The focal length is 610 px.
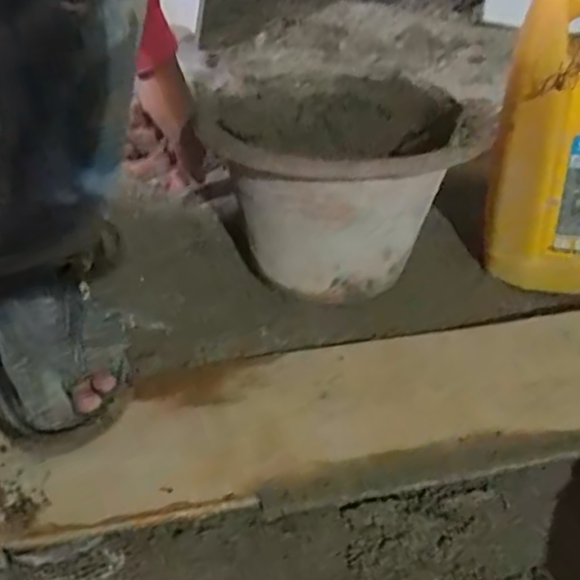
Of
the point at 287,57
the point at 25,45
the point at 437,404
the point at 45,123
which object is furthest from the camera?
the point at 287,57

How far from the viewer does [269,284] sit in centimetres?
61.5

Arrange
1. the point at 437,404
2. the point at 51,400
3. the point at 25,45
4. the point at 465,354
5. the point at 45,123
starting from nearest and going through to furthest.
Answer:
the point at 25,45, the point at 45,123, the point at 51,400, the point at 437,404, the point at 465,354

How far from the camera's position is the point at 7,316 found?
1.551 feet

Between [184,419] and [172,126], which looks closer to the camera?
[184,419]

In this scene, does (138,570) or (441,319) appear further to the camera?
(441,319)

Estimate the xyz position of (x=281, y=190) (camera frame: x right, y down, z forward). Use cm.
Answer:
(-0.7, -8.3, 50.7)

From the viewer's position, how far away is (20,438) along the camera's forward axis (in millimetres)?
437

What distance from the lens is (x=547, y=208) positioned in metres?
0.592

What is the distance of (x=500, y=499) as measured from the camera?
0.446m

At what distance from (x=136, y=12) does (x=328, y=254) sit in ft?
0.807

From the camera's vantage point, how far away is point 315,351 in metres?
0.538

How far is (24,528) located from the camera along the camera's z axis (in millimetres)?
402

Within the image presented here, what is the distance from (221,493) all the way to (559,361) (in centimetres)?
30.2

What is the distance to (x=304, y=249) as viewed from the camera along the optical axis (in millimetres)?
538

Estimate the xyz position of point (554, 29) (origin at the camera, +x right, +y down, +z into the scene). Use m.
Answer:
(0.219, -0.216, 0.504)

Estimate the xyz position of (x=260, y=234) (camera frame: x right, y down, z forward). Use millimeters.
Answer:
(-28, -51, 561)

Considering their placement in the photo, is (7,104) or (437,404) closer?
(7,104)

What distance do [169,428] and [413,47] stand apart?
3.463 feet

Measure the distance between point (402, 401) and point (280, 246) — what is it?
17.3 centimetres

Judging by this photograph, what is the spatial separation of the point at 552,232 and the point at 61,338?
1.531 feet

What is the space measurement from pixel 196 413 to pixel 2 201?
0.216 metres

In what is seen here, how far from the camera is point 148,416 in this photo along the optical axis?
476mm
